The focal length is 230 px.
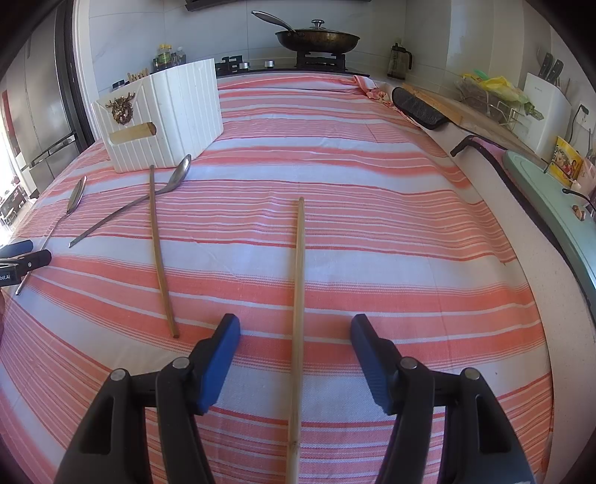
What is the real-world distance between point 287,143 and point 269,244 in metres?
0.171

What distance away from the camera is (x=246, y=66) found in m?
0.579

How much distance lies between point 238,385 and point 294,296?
61 millimetres

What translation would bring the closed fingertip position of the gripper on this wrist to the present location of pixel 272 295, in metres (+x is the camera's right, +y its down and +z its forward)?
(-0.014, -0.014, 0.006)

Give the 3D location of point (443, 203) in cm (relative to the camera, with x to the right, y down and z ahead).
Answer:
(14.5, -5.2, 18.4)

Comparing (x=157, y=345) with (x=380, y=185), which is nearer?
(x=157, y=345)

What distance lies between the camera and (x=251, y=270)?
0.480 ft

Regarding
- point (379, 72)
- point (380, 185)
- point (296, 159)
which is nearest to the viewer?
point (380, 185)

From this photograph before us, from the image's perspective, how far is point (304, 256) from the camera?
6.03 inches

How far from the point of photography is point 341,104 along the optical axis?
410 mm

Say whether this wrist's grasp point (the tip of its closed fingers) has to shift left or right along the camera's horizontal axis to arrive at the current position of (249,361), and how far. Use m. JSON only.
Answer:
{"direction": "left", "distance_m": 0.025}

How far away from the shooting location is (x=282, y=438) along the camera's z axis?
8.3 centimetres

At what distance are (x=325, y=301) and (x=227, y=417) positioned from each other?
0.086 metres

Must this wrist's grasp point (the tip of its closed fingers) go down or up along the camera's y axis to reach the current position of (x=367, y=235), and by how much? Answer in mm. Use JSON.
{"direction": "up", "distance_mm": 52}

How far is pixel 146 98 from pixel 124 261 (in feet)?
0.590

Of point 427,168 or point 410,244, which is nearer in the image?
point 410,244

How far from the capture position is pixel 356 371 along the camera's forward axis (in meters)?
0.105

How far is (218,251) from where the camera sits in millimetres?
157

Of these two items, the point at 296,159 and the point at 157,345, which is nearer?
the point at 157,345

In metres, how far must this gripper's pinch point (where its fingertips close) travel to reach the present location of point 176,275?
0.087

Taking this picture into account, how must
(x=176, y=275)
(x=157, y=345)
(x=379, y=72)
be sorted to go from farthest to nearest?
(x=379, y=72) → (x=176, y=275) → (x=157, y=345)

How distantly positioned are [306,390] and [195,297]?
8.6 cm

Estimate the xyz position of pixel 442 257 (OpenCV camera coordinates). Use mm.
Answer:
(115, 0, 150)

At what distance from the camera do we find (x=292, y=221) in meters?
0.175

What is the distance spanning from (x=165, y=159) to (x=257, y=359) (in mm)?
255

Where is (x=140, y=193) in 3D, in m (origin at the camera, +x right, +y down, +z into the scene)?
(-0.175, -0.073, 0.211)

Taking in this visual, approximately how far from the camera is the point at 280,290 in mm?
138
